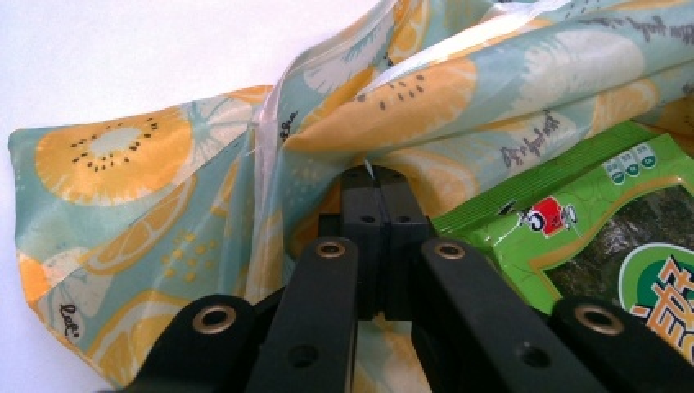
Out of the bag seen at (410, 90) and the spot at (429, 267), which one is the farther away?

The bag seen at (410, 90)

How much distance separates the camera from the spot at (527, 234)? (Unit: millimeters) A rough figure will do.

112 mm

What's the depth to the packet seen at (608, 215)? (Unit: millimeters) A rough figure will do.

124 mm

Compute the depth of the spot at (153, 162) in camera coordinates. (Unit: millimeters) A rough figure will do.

123 mm

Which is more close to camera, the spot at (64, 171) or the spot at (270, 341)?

The spot at (270, 341)

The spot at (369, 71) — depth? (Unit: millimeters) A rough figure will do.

134 mm

